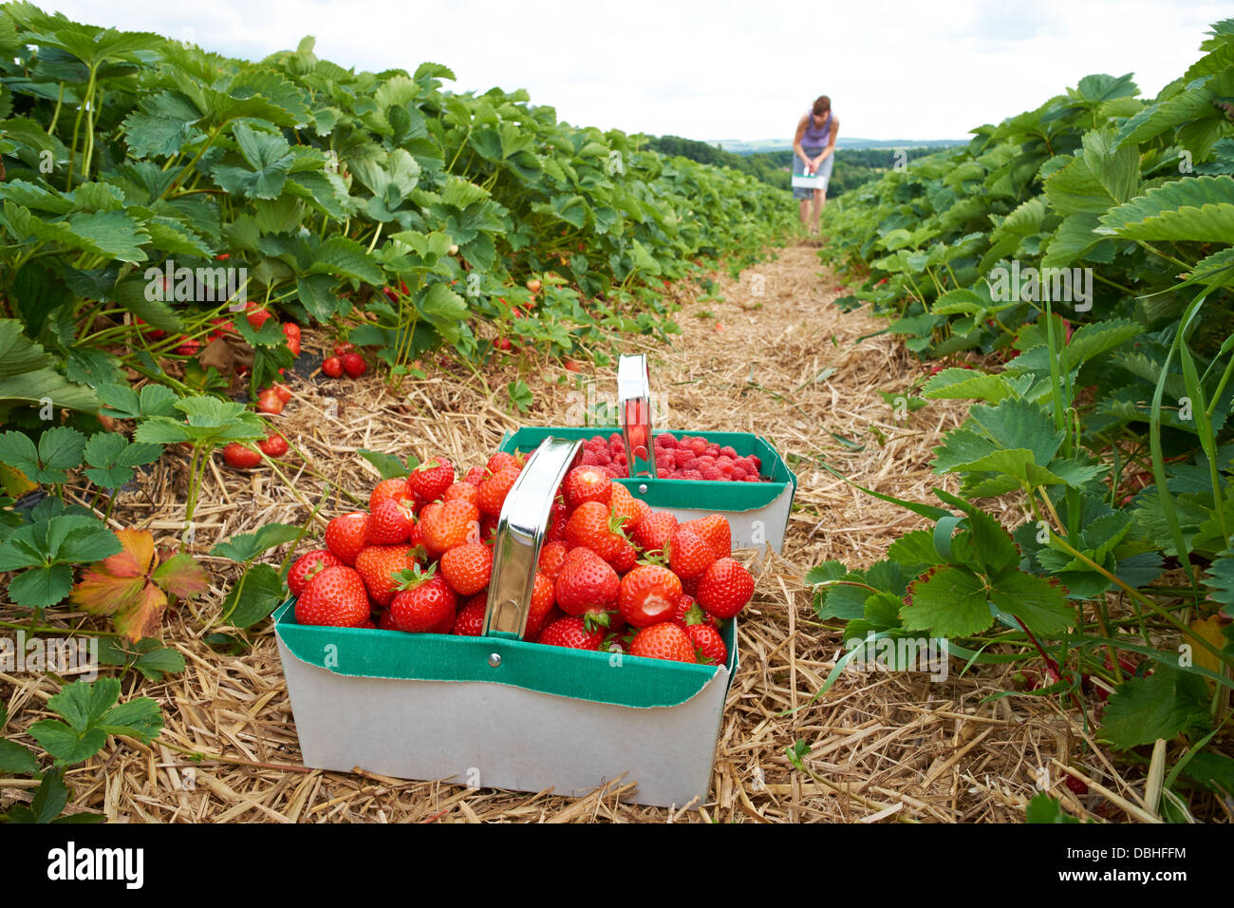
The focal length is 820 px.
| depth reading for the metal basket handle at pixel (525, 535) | 36.4 cm |
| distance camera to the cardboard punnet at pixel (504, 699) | 39.7 cm |
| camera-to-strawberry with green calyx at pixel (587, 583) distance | 40.7 cm |
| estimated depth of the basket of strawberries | 38.9 cm |
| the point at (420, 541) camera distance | 43.7 cm |
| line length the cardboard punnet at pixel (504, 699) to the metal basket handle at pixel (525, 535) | 9.0 cm |
